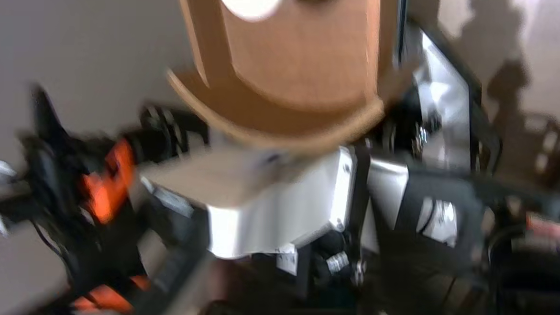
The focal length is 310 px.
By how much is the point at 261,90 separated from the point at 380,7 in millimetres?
254

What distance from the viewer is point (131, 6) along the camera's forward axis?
2.953 feet

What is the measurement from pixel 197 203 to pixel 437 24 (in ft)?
2.392

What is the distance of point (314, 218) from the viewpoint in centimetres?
44.5

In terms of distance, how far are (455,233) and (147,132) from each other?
58.4 cm

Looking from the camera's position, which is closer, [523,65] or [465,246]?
[465,246]

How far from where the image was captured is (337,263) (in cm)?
54.1

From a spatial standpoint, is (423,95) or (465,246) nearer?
(465,246)

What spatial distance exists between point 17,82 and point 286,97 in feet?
2.262

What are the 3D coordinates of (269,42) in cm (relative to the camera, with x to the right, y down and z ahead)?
(-1.6, -17.2, 46.4)

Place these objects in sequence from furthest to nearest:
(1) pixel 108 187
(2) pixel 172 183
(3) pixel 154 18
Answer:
1. (3) pixel 154 18
2. (1) pixel 108 187
3. (2) pixel 172 183

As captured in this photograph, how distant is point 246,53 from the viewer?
49.6cm

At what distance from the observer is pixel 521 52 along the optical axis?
671 millimetres

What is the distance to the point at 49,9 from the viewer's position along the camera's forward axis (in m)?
0.753

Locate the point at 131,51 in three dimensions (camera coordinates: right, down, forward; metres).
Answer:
(-0.451, -0.320, 0.952)

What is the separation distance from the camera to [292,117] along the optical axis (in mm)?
458

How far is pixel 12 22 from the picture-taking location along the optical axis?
70.8 centimetres

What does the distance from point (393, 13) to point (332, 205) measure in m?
0.286

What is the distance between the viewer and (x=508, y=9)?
652 mm

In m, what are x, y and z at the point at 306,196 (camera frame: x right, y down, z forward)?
(0.034, 0.052, 0.405)

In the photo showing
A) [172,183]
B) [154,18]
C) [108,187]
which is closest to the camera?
[172,183]

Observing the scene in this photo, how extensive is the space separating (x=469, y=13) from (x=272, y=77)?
529 mm
